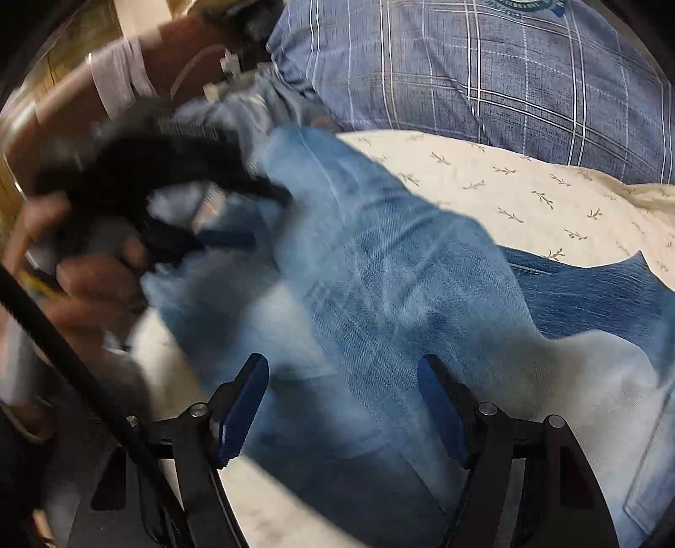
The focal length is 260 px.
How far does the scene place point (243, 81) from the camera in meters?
0.418

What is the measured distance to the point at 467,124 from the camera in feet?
0.932

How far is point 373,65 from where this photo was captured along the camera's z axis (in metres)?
0.310

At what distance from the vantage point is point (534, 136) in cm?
21.9

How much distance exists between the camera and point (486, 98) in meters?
0.236
